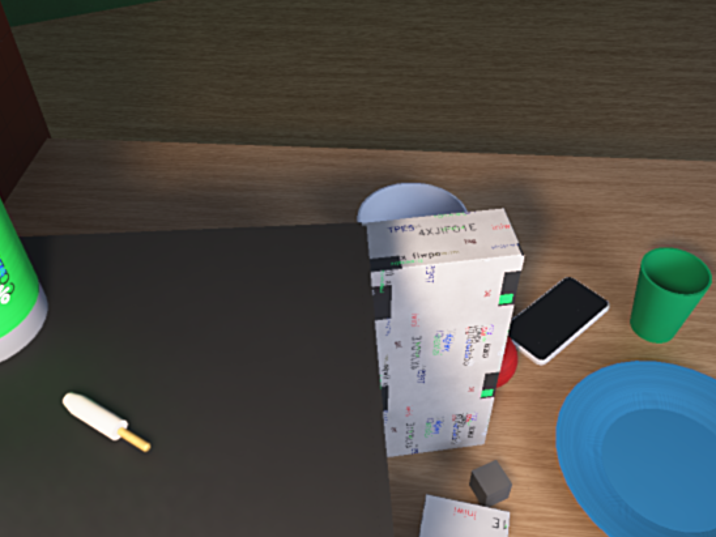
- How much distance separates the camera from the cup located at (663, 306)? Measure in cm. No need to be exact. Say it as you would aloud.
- eighty-one centimetres
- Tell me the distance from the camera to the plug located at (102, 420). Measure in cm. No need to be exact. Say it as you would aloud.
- thirty-three centimetres
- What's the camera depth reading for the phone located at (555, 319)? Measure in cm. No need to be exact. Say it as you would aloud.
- eighty-nine centimetres
